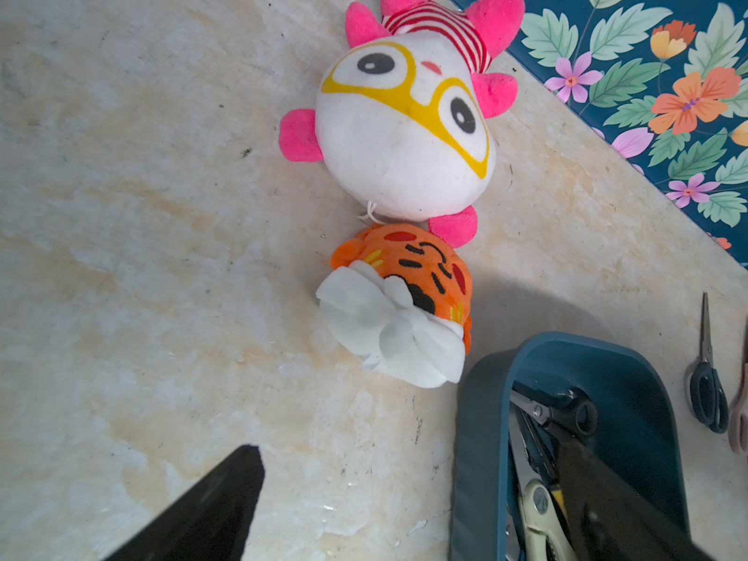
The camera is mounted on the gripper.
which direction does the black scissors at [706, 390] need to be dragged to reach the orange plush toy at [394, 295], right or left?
left

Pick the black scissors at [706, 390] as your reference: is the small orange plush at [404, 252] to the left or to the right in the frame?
left

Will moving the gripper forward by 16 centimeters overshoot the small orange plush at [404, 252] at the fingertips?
yes

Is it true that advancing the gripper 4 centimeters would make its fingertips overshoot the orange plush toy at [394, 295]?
no

